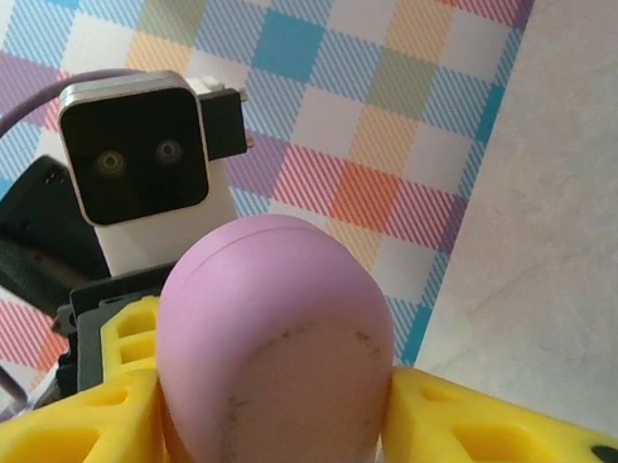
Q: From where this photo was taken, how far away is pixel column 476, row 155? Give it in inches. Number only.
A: 30.0
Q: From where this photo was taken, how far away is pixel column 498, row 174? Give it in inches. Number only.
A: 24.4
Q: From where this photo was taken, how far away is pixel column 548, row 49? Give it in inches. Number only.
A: 23.3
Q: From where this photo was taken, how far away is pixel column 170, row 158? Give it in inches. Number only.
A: 5.9
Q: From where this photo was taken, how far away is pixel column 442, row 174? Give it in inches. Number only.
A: 29.8
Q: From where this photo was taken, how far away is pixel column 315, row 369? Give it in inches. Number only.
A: 3.1
